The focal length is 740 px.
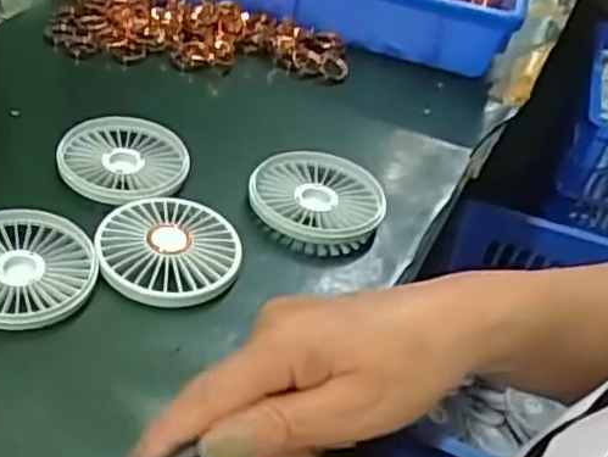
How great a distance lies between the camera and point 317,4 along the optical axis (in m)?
0.666

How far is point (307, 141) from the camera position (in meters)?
0.558

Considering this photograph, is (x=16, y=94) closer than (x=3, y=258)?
No

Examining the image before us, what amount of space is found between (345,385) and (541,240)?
945 millimetres

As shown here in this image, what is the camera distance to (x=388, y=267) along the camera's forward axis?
0.477 metres

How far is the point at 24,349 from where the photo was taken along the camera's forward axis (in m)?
0.363

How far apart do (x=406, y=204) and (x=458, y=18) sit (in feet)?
0.689

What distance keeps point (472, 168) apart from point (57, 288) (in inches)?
13.06

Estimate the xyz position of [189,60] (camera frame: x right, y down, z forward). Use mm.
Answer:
(-97, -138, 617)

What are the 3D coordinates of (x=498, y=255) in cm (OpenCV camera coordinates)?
(27.5, 4.3, 116.5)

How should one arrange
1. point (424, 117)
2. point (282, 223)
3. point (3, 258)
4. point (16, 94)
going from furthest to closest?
point (424, 117) > point (16, 94) > point (282, 223) > point (3, 258)

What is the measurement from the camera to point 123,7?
641 millimetres

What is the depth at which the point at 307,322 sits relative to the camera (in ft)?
0.942

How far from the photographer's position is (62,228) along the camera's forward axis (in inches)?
16.86

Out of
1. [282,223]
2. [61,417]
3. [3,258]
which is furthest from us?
[282,223]

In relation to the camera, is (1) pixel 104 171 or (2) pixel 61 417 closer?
(2) pixel 61 417

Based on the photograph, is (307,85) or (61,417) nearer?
(61,417)

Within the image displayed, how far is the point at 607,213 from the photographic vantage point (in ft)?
4.936

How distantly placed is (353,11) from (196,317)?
1.164ft

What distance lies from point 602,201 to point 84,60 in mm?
1151

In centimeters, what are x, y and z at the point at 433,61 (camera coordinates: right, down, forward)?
(10.6, -14.3, 69.5)

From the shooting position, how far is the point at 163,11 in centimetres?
64.2

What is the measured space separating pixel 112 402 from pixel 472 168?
345 millimetres
